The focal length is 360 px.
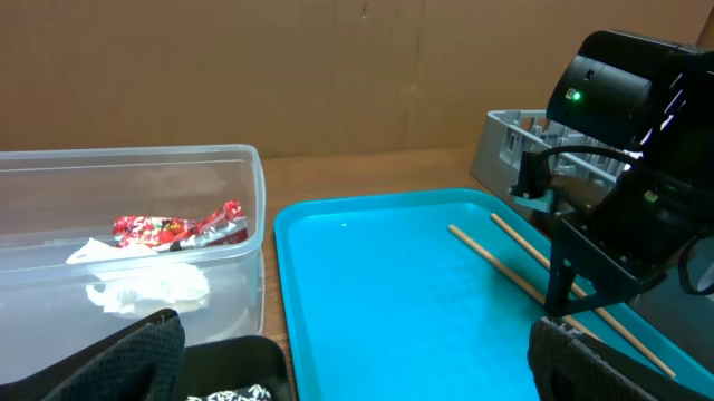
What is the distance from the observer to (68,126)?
1.637ft

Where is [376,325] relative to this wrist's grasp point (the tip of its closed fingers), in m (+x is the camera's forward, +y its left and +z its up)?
(0.215, -0.016, -0.073)

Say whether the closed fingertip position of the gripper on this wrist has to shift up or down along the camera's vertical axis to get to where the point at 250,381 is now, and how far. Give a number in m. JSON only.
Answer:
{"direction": "down", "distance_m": 0.093}

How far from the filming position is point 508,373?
0.28 meters

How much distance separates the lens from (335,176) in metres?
0.56

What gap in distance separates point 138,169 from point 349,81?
1.126 feet

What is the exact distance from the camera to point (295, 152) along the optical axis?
613mm

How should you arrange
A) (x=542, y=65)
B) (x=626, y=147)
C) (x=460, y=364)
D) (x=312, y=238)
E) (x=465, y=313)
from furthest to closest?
(x=542, y=65) → (x=312, y=238) → (x=465, y=313) → (x=460, y=364) → (x=626, y=147)

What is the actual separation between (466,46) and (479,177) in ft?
0.74

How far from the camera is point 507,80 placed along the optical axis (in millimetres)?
667

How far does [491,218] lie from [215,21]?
0.45 metres

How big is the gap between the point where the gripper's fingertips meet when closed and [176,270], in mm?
168

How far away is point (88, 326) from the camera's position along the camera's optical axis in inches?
8.85

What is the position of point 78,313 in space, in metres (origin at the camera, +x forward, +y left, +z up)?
(0.217, 0.169, -0.068)

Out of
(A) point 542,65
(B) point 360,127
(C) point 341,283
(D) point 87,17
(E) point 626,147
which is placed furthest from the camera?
(A) point 542,65

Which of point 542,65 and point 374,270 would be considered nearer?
point 374,270

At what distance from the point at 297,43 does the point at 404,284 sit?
15.03 inches

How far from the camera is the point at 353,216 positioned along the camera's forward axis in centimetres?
45.6

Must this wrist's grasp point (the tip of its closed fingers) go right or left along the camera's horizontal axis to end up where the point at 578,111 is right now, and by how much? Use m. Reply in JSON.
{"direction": "right", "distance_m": 0.155}

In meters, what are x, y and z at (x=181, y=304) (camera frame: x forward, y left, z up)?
(0.242, 0.119, -0.069)

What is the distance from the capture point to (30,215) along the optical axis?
354 millimetres

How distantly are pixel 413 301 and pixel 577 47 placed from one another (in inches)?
24.73

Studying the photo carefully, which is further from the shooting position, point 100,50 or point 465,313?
point 100,50

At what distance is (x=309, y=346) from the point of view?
0.29 m

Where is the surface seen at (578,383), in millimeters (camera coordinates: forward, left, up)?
(76, -47, -39)

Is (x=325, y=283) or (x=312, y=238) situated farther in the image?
(x=312, y=238)

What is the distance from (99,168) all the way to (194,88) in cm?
21.8
